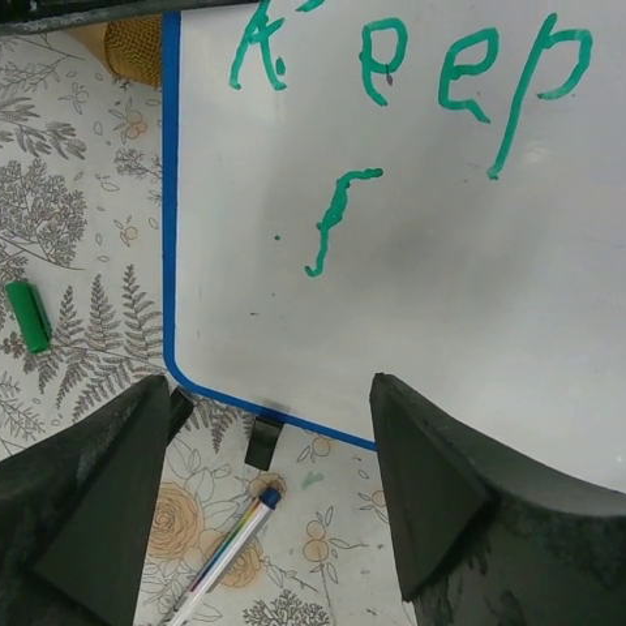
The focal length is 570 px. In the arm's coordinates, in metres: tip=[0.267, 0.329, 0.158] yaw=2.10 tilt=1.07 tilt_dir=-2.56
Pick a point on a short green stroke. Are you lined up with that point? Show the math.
Short green stroke: pixel (364, 175)
Going straight down, the gripper lands at: (299, 407)
Error right in the picture ≈ 0.029 m
Error up in the picture ≈ 0.073 m
Picture right, in the arm's axes = (cos(yaw), sin(yaw)) = (cos(2.10), sin(2.10)) = (-0.505, 0.863)
Picture up, in the arm's axes = (-sin(yaw), cos(yaw)) = (-0.863, -0.505)
Move = error right × picture right + error up × picture up = 0.029 × (-0.505, 0.863) + 0.073 × (-0.863, -0.505) = (-0.078, -0.012) m
New position = tip + move = (0.267, 0.329) + (-0.078, -0.012) = (0.189, 0.317) m
Distance to move = √((-0.078)² + (-0.012)²) = 0.079 m
Lined up (within 0.02 m)? 0.079 ≥ 0.02, so no
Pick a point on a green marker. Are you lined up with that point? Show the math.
Green marker: pixel (25, 303)
Going straight down, the gripper lands at: (299, 407)
Error right in the picture ≈ -0.153 m
Error up in the picture ≈ 0.059 m
Picture right, in the arm's axes = (cos(yaw), sin(yaw)) = (cos(2.10), sin(2.10)) = (-0.505, 0.863)
Picture up, in the arm's axes = (-sin(yaw), cos(yaw)) = (-0.863, -0.505)
Move = error right × picture right + error up × picture up = -0.153 × (-0.505, 0.863) + 0.059 × (-0.863, -0.505) = (0.026, -0.162) m
New position = tip + move = (0.267, 0.329) + (0.026, -0.162) = (0.293, 0.167) m
Distance to move = √(0.026² + (-0.162)²) = 0.164 m
Lined up (within 0.02 m)? 0.164 ≥ 0.02, so no
